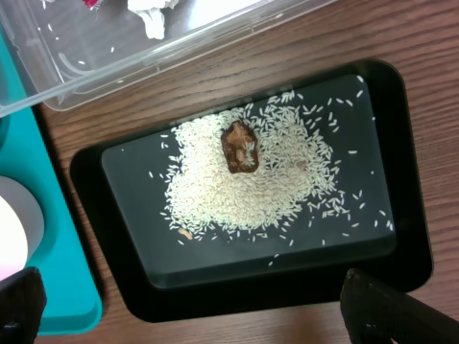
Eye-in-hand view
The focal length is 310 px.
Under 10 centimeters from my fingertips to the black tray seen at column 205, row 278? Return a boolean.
False
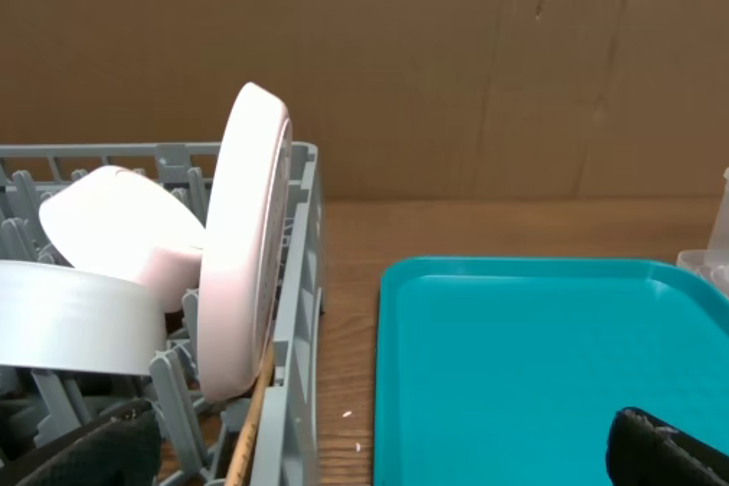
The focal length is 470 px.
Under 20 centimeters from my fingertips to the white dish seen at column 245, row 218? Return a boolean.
True
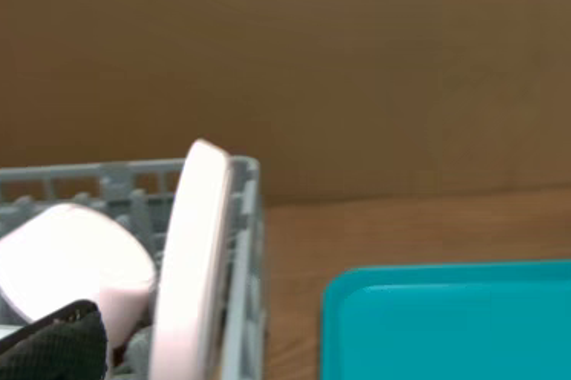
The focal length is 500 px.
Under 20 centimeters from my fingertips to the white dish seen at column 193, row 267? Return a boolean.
True
